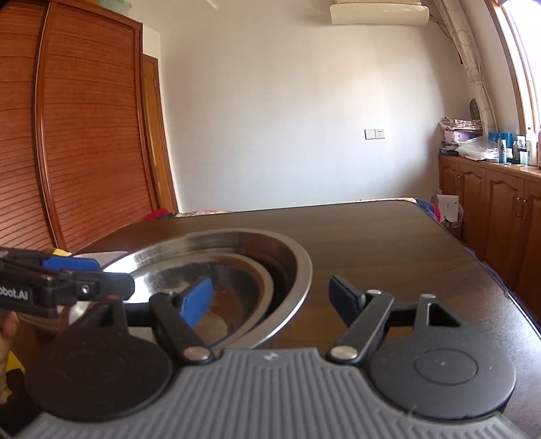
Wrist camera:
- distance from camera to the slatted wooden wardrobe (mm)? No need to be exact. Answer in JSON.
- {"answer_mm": 758}
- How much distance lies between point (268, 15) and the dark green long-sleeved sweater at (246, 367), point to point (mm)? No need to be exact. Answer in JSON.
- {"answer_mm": null}
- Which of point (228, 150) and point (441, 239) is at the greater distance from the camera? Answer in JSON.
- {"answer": "point (228, 150)"}
